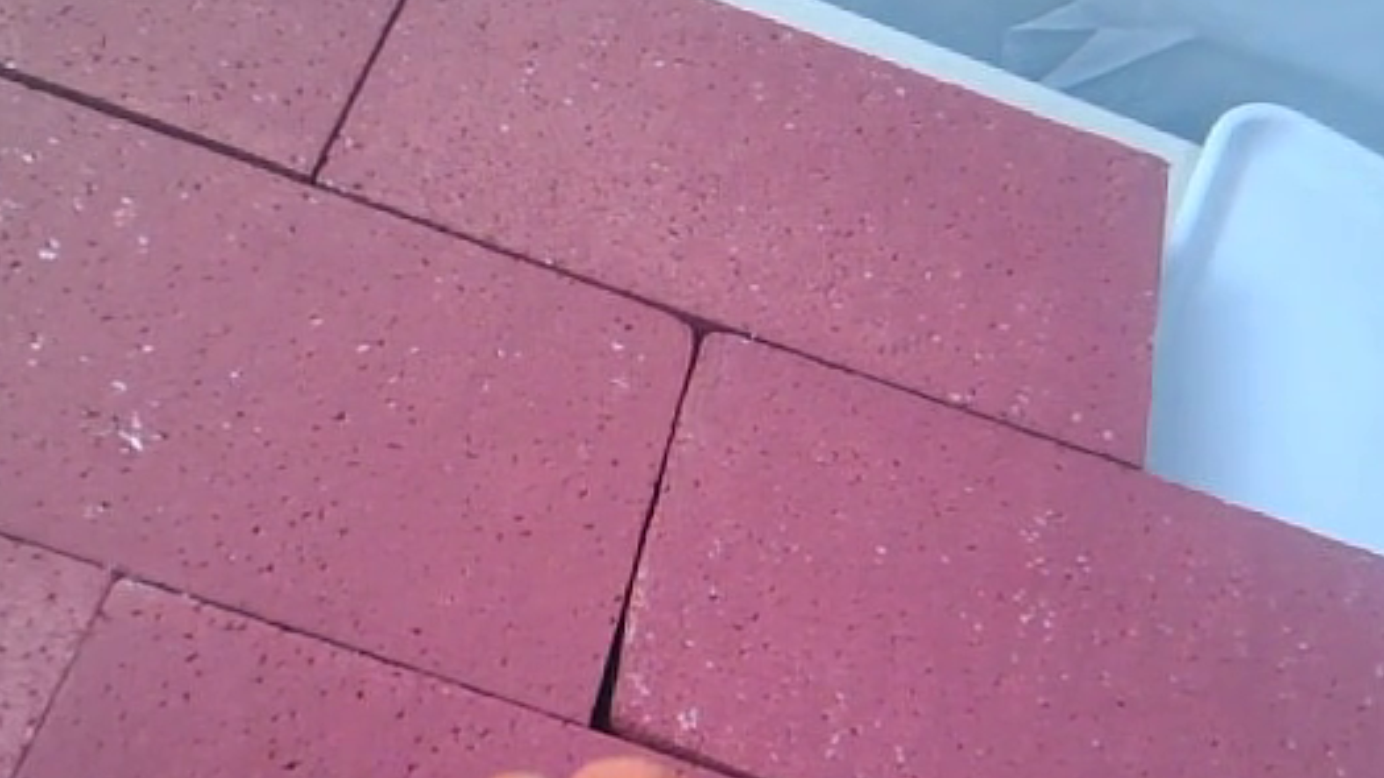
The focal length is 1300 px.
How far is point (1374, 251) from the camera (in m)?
0.468
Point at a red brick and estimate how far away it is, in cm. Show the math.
Pixel: (749, 172)
Endpoints: (388, 45), (1153, 317)
Size in the image = sqrt((1153 - 388)**2 + (317 - 45)**2) = 812 px
True size ~ 23.1 cm
Depth = focal length * true size / size in the image = 1300 * 23.1 / 812 = 37.0 cm
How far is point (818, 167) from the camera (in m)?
0.377
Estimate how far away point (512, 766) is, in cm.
28.6
